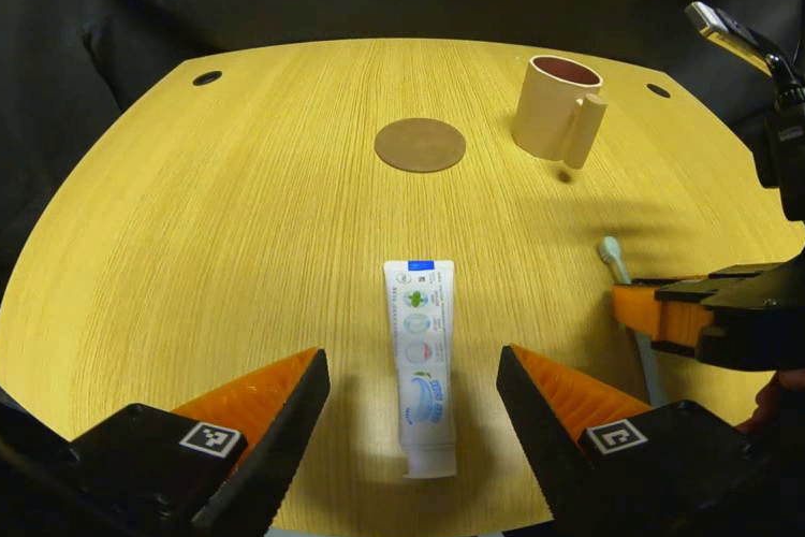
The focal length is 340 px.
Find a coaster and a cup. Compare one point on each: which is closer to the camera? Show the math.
Coaster: pixel (420, 144), depth ≈ 33.1 cm
Cup: pixel (557, 107), depth ≈ 27.8 cm
Comparison: 27.8 < 33.1
Answer: cup
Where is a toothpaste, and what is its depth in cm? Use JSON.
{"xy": [421, 362], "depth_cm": 17.7}
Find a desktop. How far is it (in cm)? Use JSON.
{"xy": [184, 255], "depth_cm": 23.5}
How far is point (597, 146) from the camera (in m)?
0.349
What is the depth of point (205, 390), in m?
0.168
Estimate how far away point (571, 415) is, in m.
0.086
